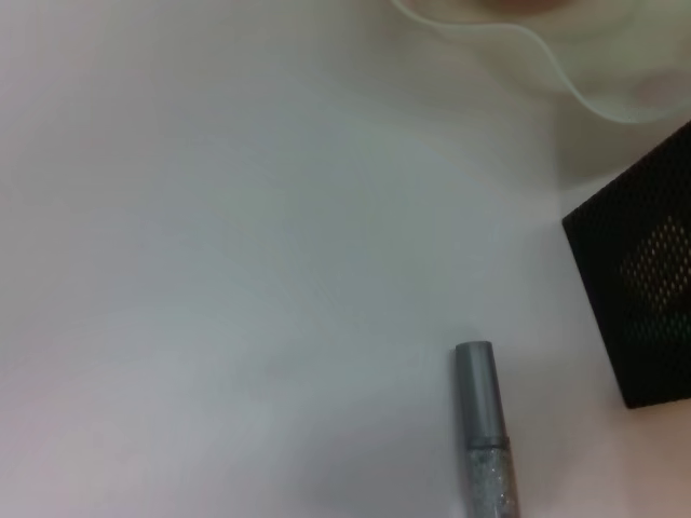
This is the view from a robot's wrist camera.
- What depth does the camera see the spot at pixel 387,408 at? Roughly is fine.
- 21 cm.
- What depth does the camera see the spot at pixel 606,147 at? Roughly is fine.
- 25 cm.
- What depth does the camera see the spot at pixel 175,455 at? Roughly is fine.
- 19 cm.
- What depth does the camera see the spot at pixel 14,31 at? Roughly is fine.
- 23 cm.
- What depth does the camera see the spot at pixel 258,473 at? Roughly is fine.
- 20 cm.
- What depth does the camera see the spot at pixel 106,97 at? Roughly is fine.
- 23 cm.
